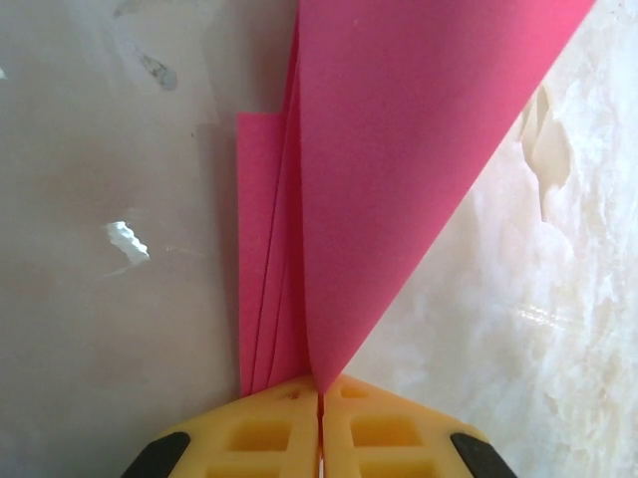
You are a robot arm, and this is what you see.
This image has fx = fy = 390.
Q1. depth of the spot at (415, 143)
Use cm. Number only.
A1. 8.3

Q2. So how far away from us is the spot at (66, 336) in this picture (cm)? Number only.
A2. 6.1

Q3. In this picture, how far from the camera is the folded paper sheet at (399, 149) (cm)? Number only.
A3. 8.1

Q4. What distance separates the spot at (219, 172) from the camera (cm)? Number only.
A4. 7.0

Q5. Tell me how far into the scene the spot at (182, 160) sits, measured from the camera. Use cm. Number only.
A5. 6.6

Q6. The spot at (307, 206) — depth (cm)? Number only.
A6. 7.7

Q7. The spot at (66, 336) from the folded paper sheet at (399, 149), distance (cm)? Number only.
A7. 6.9

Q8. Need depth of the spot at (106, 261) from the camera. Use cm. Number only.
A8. 6.2

